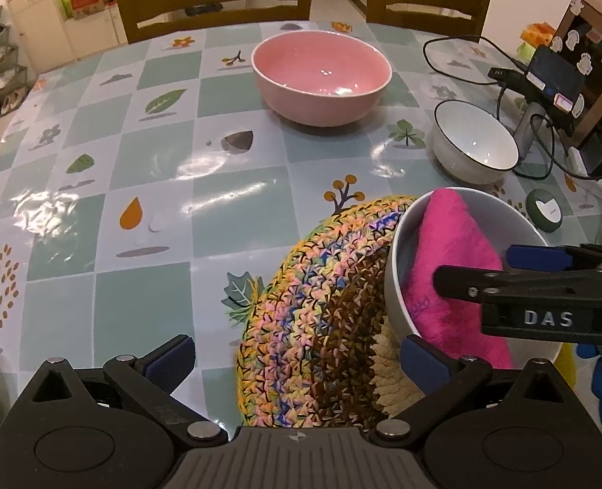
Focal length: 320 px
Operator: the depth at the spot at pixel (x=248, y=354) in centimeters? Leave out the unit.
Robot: 23.7
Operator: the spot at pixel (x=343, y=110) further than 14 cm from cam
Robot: yes
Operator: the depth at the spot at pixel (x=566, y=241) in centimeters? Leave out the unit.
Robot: 32.2
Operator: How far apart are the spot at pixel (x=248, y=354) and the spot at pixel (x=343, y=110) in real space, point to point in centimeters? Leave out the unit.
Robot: 25.0
